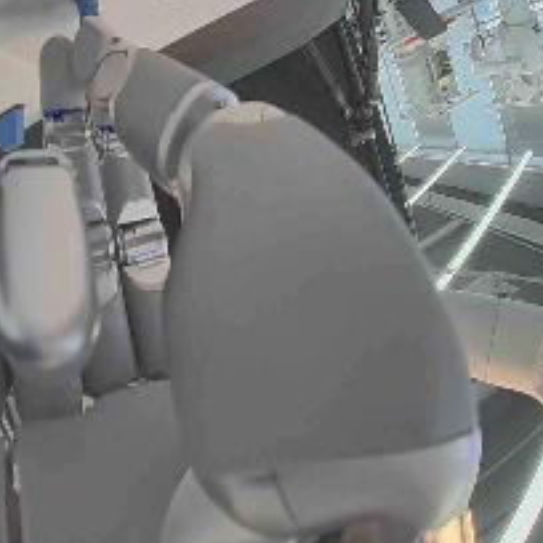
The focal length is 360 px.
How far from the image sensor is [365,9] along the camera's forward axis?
0.610 m

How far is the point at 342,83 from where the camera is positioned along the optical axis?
73.3cm

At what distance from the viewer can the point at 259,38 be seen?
15.39 inches

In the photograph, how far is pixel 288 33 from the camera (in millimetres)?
451

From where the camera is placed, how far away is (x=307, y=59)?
27.28 inches

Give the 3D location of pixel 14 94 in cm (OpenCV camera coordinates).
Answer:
(-13.5, -7.0, 14.7)

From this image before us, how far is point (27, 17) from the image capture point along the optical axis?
0.314ft

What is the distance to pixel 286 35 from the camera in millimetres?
464

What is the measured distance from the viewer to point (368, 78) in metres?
0.678

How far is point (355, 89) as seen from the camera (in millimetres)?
716
